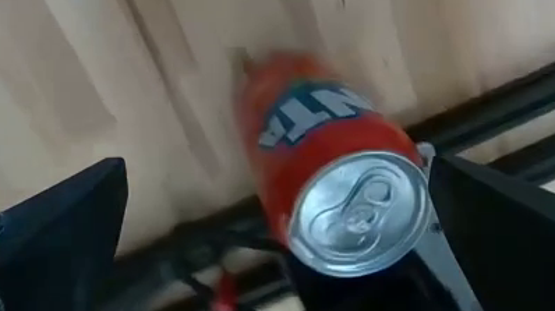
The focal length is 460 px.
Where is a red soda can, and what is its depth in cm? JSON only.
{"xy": [335, 159], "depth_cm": 15.7}
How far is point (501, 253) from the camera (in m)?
0.08
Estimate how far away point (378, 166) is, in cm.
16.2
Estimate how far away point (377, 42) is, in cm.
27.4
